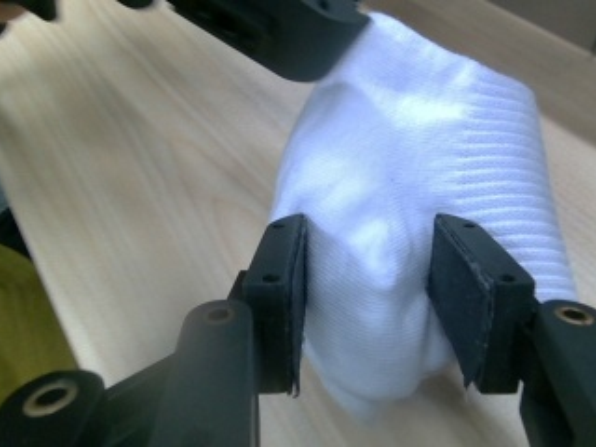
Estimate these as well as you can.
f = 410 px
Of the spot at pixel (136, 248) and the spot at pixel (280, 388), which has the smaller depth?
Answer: spot at pixel (280, 388)
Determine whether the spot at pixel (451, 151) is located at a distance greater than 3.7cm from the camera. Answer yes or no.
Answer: yes
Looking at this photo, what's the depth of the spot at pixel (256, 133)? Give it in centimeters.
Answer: 17
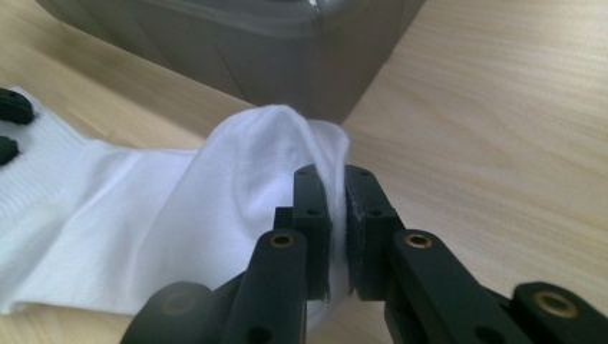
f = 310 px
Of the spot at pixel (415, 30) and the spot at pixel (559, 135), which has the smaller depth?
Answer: spot at pixel (559, 135)
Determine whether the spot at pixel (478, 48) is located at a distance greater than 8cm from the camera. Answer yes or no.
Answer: yes
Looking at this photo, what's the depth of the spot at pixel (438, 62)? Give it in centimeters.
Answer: 18
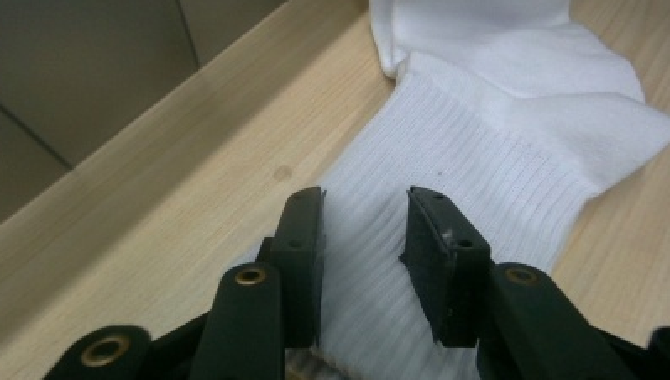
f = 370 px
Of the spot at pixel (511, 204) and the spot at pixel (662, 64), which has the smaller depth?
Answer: spot at pixel (511, 204)
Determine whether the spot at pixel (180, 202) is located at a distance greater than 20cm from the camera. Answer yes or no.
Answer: no
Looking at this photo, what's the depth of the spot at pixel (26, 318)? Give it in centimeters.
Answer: 10
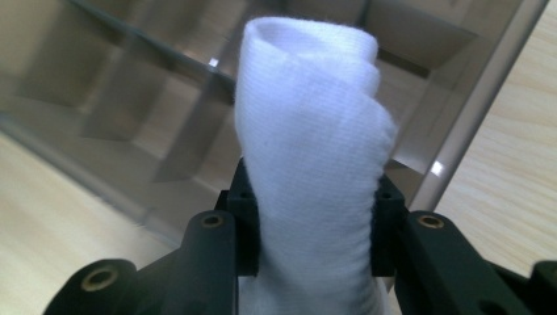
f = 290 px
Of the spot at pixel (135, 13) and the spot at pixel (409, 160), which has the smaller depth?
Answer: spot at pixel (409, 160)
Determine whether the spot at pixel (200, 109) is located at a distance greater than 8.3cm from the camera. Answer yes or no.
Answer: yes
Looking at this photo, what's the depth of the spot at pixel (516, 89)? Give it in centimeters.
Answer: 18
